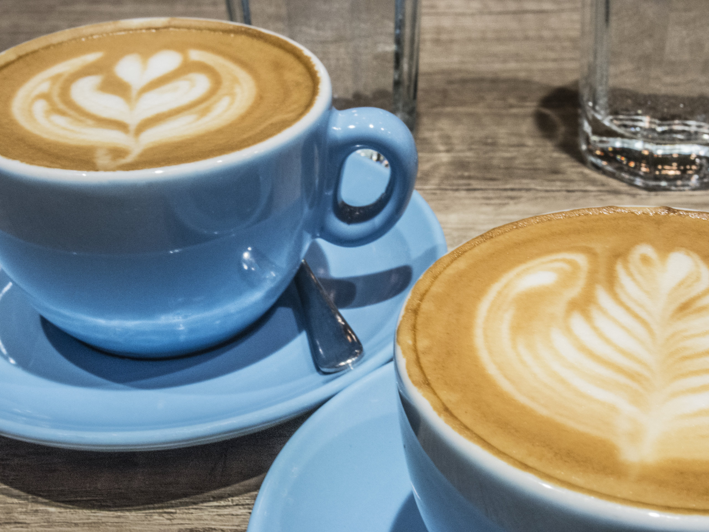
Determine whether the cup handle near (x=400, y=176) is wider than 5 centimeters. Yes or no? no
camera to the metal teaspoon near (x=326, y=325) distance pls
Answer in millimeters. about 295 millimeters
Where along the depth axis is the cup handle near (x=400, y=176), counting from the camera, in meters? about 0.305 meters
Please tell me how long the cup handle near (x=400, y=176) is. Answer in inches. about 1.5 inches
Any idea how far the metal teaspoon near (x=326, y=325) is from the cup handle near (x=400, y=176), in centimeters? about 4.6 centimeters
